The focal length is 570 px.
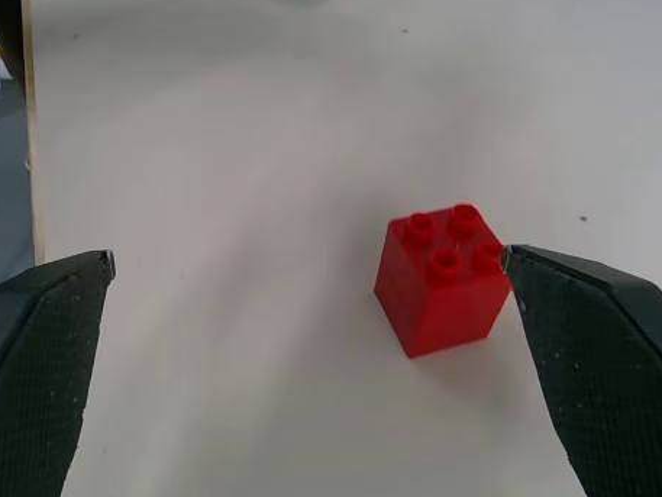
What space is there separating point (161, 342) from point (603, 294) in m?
0.146

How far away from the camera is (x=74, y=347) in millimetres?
82

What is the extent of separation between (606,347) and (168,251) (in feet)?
0.557

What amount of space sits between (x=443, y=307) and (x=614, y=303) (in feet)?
0.324

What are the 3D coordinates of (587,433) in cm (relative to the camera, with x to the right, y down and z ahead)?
(3.5, 2.5, 8.2)

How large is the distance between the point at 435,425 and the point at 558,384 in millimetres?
94

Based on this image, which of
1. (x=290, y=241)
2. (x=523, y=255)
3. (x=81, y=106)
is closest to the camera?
(x=523, y=255)

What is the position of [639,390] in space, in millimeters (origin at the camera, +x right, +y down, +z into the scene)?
(37, 17, 71)

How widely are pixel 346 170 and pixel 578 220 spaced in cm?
9.7

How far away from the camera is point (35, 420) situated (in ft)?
0.225

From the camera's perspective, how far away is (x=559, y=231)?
0.236 m

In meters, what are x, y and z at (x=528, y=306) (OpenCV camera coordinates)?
(0.033, 0.010, 0.101)

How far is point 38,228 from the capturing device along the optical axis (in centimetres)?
21.9

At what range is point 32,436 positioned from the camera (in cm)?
6.8

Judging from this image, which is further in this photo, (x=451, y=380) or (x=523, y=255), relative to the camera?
(x=451, y=380)

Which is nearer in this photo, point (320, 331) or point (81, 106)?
point (320, 331)

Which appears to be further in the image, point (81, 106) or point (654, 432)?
point (81, 106)

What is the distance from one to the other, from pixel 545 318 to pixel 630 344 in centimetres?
2.1

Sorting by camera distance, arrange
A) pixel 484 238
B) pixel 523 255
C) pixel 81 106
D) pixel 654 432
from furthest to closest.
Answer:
pixel 81 106, pixel 484 238, pixel 523 255, pixel 654 432

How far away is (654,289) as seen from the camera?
0.259 feet

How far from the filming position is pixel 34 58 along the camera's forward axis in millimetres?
301

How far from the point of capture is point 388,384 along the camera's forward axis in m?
0.187

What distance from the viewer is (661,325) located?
2.86 inches
